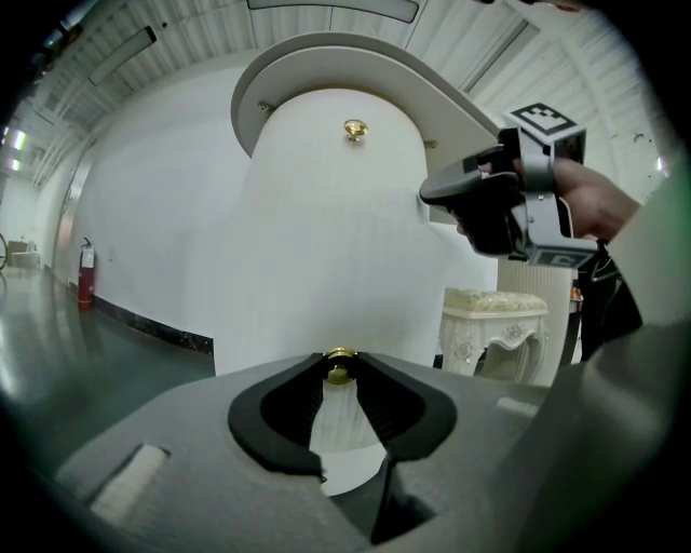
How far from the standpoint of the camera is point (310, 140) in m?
0.148

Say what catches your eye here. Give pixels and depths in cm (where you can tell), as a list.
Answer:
- round white cabinet (325, 205)
- pale carved side table (490, 324): 21.4 cm

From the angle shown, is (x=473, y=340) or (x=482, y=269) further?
(x=482, y=269)

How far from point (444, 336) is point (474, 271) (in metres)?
0.723

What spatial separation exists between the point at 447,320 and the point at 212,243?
2.784 ft

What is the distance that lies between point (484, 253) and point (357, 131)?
194 mm

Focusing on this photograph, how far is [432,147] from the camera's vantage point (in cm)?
27.2

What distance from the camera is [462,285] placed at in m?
0.719

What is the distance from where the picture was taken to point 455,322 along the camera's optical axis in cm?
23.0

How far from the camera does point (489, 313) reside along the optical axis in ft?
0.694

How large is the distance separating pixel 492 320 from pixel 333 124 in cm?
37.4

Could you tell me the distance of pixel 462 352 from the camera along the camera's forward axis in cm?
20.0

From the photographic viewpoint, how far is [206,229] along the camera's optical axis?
0.585 m

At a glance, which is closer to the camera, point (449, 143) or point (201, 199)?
point (449, 143)

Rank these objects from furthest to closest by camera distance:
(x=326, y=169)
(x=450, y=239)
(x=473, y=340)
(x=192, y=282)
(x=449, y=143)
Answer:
(x=450, y=239), (x=192, y=282), (x=449, y=143), (x=473, y=340), (x=326, y=169)

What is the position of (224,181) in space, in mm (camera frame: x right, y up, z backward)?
(-563, 437, -604)

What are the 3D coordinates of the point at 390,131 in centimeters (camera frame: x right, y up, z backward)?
(6.3, 19.5, -17.4)

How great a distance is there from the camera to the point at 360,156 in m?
0.156
